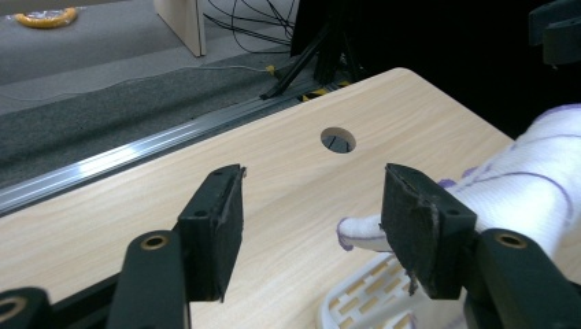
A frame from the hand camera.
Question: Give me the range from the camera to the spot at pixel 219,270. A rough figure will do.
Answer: 8 centimetres.

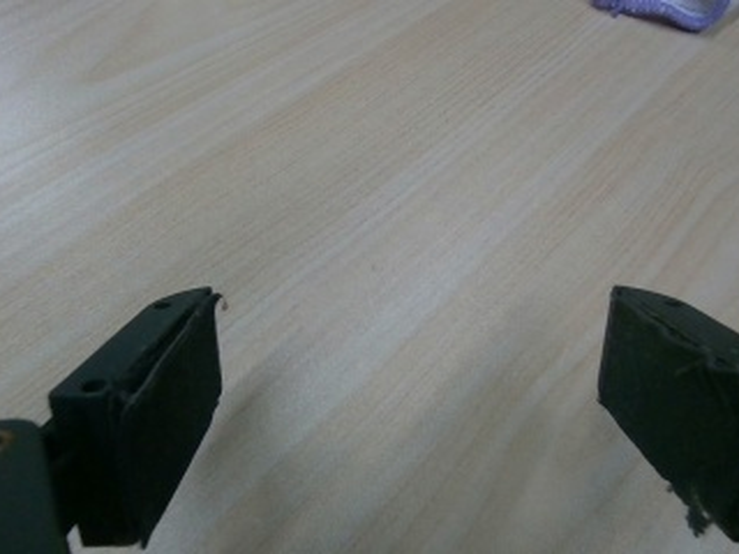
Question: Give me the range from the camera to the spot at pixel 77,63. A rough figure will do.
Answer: 16 centimetres.

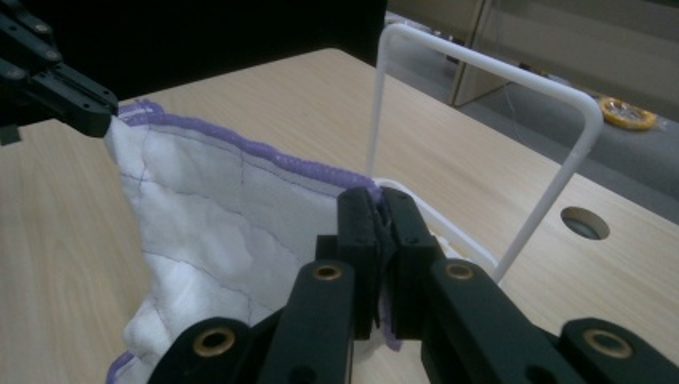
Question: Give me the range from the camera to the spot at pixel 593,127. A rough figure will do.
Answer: 18 centimetres.

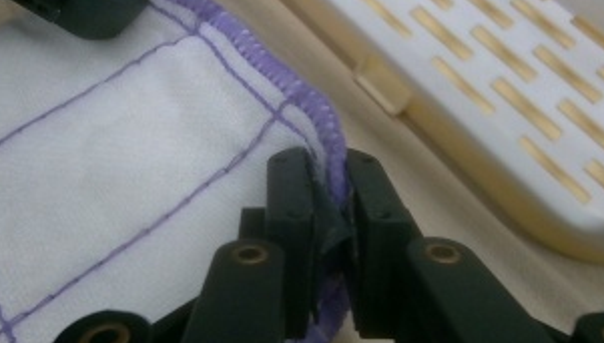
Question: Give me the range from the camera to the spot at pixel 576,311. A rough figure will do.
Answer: 12 centimetres.

